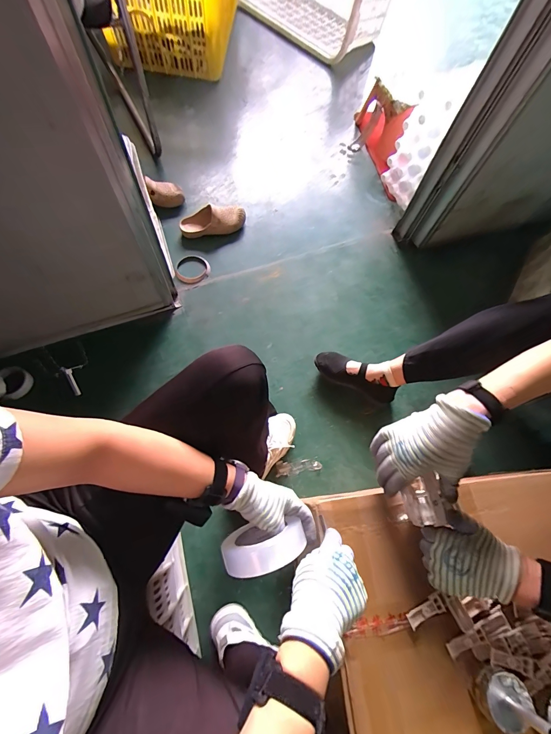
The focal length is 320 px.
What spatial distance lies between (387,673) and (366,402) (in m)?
0.58

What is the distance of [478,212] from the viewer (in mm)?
1051

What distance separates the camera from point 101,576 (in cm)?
39.1

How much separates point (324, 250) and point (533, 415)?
0.88m

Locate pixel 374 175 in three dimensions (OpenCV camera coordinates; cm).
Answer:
(39.2, -76.3, 126.3)

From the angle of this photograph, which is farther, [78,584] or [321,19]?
[321,19]

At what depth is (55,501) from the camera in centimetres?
42.0

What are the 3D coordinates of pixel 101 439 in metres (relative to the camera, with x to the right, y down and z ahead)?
(-0.194, 0.081, 0.353)

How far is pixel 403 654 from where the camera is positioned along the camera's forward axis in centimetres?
46.0

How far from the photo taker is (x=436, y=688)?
45.2 cm

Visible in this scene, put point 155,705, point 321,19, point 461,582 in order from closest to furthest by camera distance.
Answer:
point 155,705 < point 461,582 < point 321,19

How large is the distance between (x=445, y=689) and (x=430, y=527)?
0.22 metres

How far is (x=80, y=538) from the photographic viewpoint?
41.1 centimetres

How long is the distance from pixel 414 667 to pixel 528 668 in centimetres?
16.1

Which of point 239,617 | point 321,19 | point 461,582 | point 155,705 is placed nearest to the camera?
point 155,705

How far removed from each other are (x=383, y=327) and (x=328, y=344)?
189 mm

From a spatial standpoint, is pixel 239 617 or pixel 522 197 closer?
pixel 239 617

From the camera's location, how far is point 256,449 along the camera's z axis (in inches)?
24.55

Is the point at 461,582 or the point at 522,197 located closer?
the point at 461,582

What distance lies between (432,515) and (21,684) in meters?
0.48

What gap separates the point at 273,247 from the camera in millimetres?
1135

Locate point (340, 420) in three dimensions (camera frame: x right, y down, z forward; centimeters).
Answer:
(19.0, 15.5, 92.7)

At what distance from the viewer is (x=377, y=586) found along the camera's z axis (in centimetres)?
48.9
